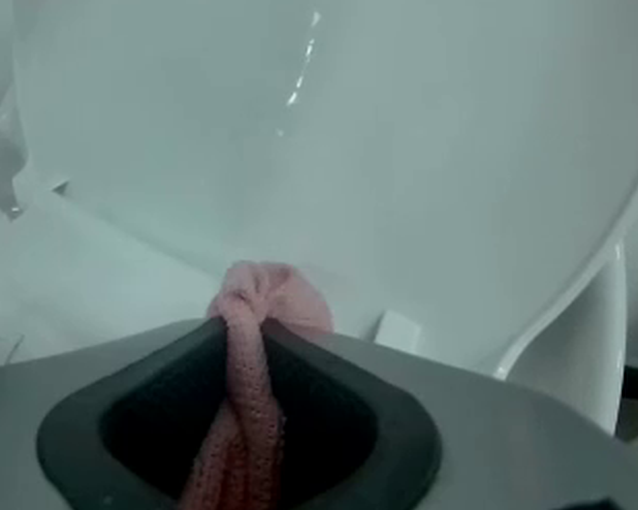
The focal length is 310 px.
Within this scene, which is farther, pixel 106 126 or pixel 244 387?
pixel 106 126

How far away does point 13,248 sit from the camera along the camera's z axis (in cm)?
14.6

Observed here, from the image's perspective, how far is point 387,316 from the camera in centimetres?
13.1

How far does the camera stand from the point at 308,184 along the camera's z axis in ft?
0.415

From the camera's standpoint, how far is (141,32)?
0.123 meters

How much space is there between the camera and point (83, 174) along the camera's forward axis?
0.172m

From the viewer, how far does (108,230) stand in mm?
161

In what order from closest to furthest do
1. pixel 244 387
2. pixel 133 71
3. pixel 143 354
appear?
pixel 143 354, pixel 244 387, pixel 133 71

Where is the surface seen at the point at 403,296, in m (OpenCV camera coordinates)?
(0.032, 0.016, 0.125)

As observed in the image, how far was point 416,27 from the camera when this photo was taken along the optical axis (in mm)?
90

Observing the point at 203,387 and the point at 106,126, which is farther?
the point at 106,126

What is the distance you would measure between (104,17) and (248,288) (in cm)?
18.4

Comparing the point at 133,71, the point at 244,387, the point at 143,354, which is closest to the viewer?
the point at 143,354

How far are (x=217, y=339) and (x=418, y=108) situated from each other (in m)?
0.103

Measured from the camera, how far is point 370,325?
0.436 ft

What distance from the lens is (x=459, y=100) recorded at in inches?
3.78

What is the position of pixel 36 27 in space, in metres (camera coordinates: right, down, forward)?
(-0.202, -0.155, 0.125)

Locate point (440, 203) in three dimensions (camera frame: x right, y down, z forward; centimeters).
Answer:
(4.3, -1.6, 11.0)

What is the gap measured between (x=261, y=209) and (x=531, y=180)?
0.340 feet

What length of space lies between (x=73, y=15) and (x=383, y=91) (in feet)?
0.681

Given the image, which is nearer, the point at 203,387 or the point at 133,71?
the point at 203,387

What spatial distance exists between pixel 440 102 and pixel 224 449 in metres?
0.138

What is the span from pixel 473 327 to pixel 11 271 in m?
0.235
